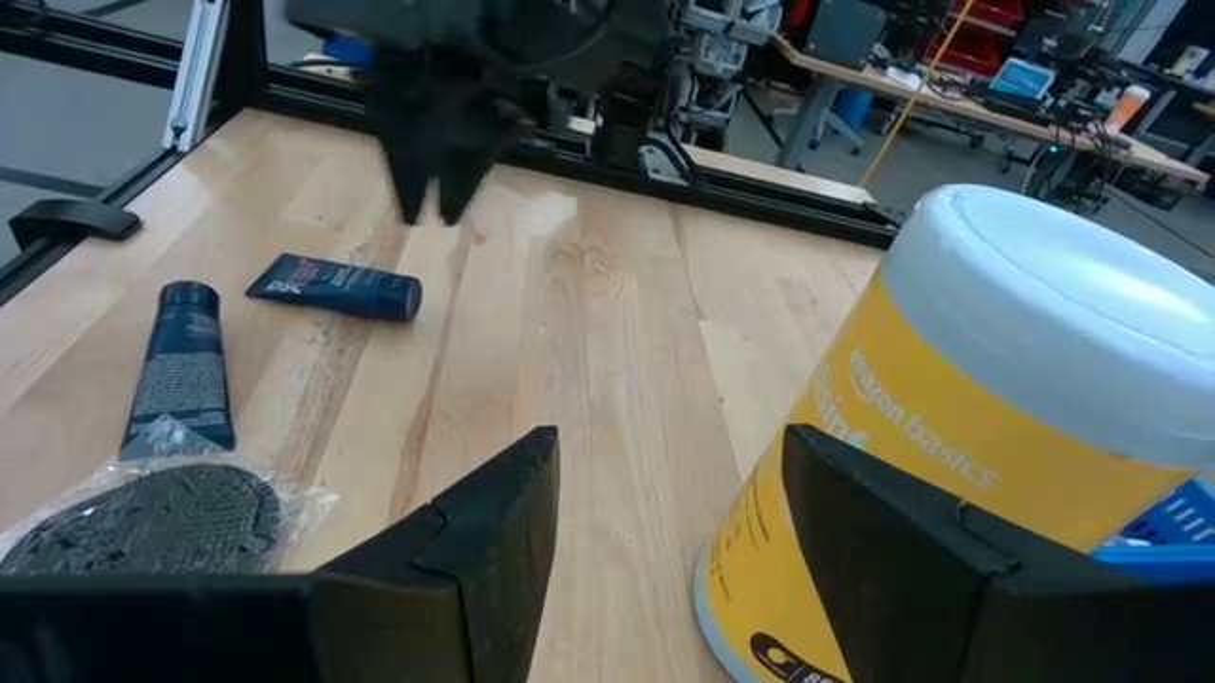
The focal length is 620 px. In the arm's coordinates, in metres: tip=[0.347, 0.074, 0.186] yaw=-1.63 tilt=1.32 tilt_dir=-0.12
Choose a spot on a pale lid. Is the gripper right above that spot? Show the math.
Pale lid: at (1052, 306)
Where the gripper would land: below the image
Error right in the image ≈ 0.099 m
Error up in the image ≈ 0.053 m
Image right, in the arm's axes = (cos(yaw), sin(yaw)) = (cos(-1.63), sin(-1.63)) = (-0.059, -0.998)
Image up, in the arm's axes = (-sin(yaw), cos(yaw)) = (0.998, -0.059)
Move = error right × image right + error up × image up = 0.099 × (-0.059, -0.998) + 0.053 × (0.998, -0.059) = (0.047, -0.102) m
New position = tip + move = (0.347, 0.074) + (0.047, -0.102) = (0.394, -0.028) m
Length of the move = √(0.047² + (-0.102)²) = 0.112 m
Lined up (within 0.02 m)? 0.112 ≥ 0.02, so no
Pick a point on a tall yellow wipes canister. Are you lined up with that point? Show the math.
Tall yellow wipes canister: at (1014, 376)
Where the gripper would land: below the image
Error right in the image ≈ 0.097 m
Error up in the image ≈ 0.047 m
Image right, in the arm's axes = (cos(yaw), sin(yaw)) = (cos(-1.63), sin(-1.63)) = (-0.059, -0.998)
Image up, in the arm's axes = (-sin(yaw), cos(yaw)) = (0.998, -0.059)
Move = error right × image right + error up × image up = 0.097 × (-0.059, -0.998) + 0.047 × (0.998, -0.059) = (0.041, -0.100) m
New position = tip + move = (0.347, 0.074) + (0.041, -0.100) = (0.388, -0.026) m
Length of the move = √(0.041² + (-0.100)²) = 0.108 m
Lined up (within 0.02 m)? 0.108 ≥ 0.02, so no
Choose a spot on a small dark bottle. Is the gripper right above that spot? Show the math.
Small dark bottle: at (183, 378)
Where the gripper would land: below the image
Error right in the image ≈ -0.194 m
Error up in the image ≈ 0.158 m
Image right, in the arm's axes = (cos(yaw), sin(yaw)) = (cos(-1.63), sin(-1.63)) = (-0.059, -0.998)
Image up, in the arm's axes = (-sin(yaw), cos(yaw)) = (0.998, -0.059)
Move = error right × image right + error up × image up = -0.194 × (-0.059, -0.998) + 0.158 × (0.998, -0.059) = (0.169, 0.184) m
New position = tip + move = (0.347, 0.074) + (0.169, 0.184) = (0.516, 0.258) m
Length of the move = √(0.169² + 0.184²) = 0.250 m
Lined up (within 0.02 m)? 0.250 ≥ 0.02, so no
